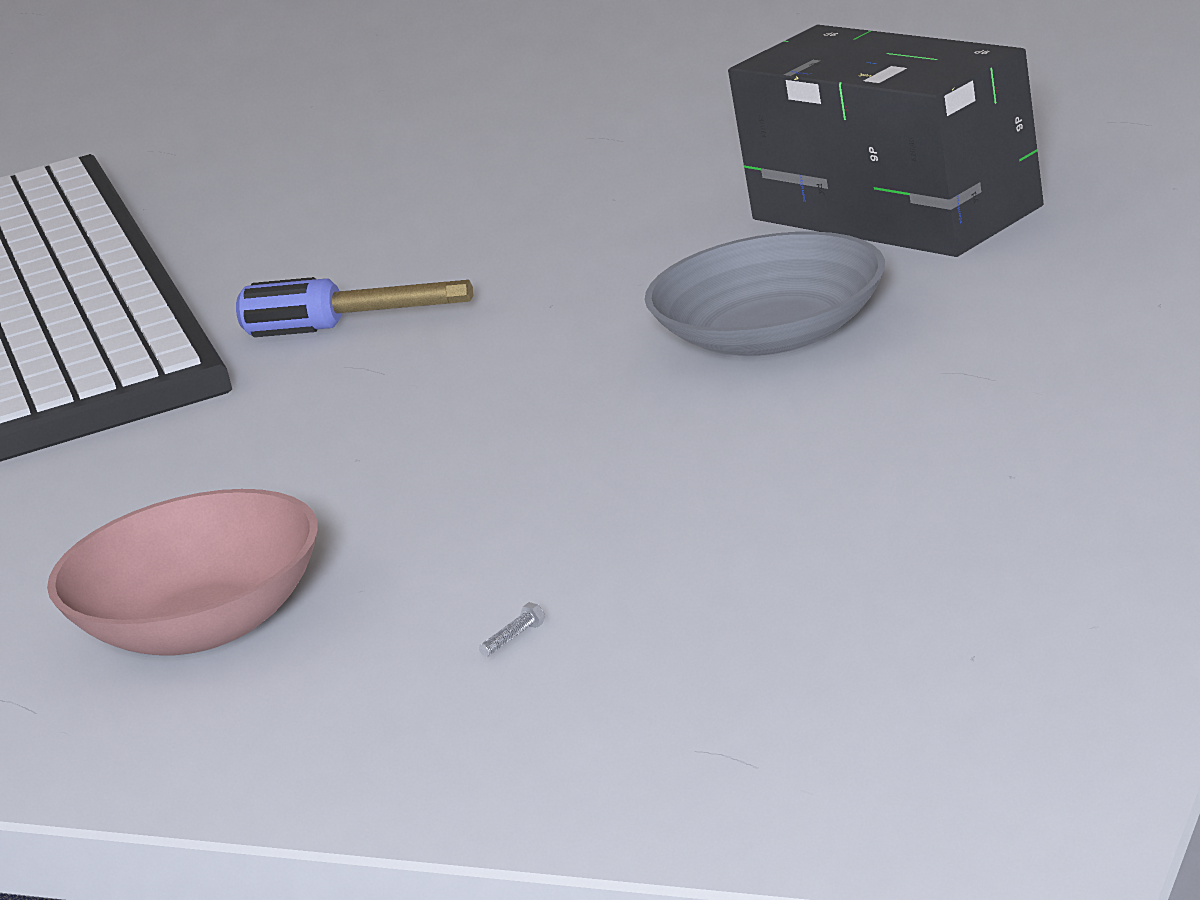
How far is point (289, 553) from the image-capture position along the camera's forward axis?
3.292 ft

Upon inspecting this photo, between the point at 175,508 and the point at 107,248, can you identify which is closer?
the point at 175,508

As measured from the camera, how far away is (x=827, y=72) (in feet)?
3.933

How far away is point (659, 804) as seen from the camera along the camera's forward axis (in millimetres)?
833

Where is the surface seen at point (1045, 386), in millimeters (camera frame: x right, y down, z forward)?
(172, -24, 1047)

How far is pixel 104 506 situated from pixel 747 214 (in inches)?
13.51

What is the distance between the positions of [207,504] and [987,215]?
37.5 cm

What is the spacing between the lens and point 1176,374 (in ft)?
3.399

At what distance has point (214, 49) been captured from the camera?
1690 mm

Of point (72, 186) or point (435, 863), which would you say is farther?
point (72, 186)

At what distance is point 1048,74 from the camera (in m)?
1.369

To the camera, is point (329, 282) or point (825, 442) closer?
point (825, 442)

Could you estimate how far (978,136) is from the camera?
1.170 m

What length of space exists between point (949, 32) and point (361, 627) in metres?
0.628

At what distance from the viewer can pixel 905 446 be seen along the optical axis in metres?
1.023

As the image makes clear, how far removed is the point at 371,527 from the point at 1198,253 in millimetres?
367

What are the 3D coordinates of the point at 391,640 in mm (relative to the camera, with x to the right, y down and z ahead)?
(-73, 67, 958)
